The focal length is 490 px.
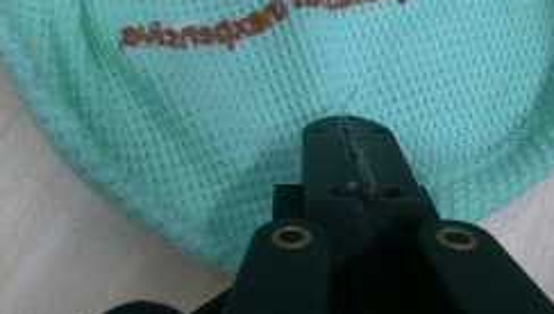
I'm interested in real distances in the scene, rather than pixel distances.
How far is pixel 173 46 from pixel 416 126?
5.7cm

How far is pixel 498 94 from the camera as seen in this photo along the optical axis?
11.8 cm

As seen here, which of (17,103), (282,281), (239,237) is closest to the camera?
(282,281)

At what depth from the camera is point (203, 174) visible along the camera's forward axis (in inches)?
3.73

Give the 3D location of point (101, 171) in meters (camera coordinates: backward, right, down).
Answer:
(-0.094, -0.033, 0.003)

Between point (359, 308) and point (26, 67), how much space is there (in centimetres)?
7.1

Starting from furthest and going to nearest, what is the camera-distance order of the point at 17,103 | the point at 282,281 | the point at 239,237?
the point at 17,103 → the point at 239,237 → the point at 282,281

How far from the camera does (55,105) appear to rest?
0.090 m

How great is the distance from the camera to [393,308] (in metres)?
0.076

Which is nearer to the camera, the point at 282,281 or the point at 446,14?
the point at 282,281

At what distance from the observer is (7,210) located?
0.108 meters

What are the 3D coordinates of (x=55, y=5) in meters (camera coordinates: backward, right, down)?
(-0.096, -0.043, -0.030)

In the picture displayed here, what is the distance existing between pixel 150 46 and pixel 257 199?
38mm

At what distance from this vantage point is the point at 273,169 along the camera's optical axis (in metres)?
0.096

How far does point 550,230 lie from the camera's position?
0.114 m

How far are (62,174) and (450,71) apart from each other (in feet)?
0.294

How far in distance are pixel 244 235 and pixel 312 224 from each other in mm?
22

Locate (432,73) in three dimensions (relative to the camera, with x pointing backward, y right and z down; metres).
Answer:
(-0.103, 0.033, -0.018)

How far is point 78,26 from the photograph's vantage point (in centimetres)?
9.7

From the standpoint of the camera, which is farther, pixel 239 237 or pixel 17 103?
pixel 17 103

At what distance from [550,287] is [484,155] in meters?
0.038

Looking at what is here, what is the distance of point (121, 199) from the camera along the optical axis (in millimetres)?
101

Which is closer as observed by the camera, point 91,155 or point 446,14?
point 91,155
